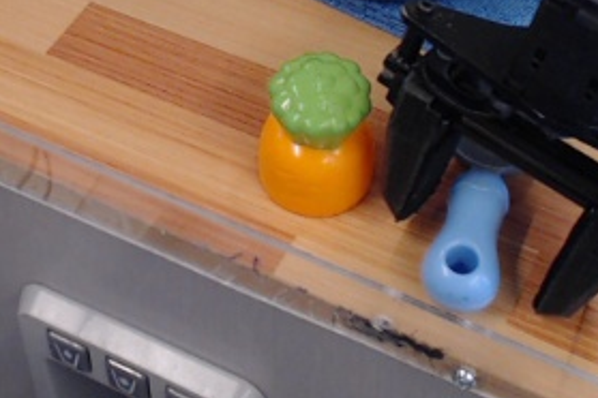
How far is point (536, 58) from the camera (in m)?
0.352
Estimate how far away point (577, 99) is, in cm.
35.0
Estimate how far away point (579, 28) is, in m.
0.340
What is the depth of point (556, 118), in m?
0.356
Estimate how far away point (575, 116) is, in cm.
35.3
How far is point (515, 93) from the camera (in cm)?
36.1
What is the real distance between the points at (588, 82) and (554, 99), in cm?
1.2
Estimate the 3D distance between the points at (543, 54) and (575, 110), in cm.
1.8
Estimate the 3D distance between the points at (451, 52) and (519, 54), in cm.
2.3
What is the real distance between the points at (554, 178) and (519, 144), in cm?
1.4
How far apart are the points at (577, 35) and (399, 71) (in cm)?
6.6
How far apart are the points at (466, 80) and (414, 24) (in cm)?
2.6
